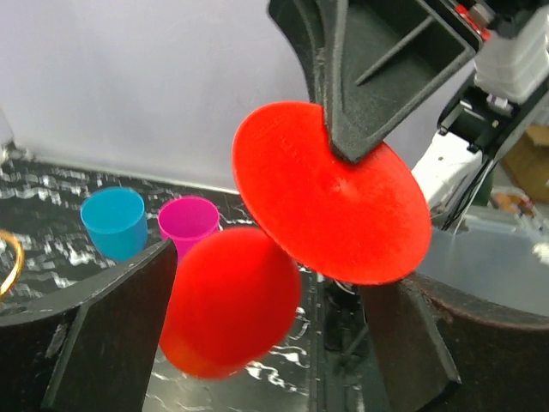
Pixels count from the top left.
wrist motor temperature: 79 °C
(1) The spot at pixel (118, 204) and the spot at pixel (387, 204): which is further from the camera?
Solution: The spot at pixel (118, 204)
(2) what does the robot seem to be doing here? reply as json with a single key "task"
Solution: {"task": "handling a rounded object between two grippers"}
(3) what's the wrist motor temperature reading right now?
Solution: it's 79 °c
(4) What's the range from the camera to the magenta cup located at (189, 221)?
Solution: 49.9 centimetres
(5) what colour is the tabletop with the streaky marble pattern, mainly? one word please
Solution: black
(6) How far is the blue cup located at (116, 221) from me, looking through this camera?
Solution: 50.5 centimetres
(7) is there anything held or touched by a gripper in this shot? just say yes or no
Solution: yes
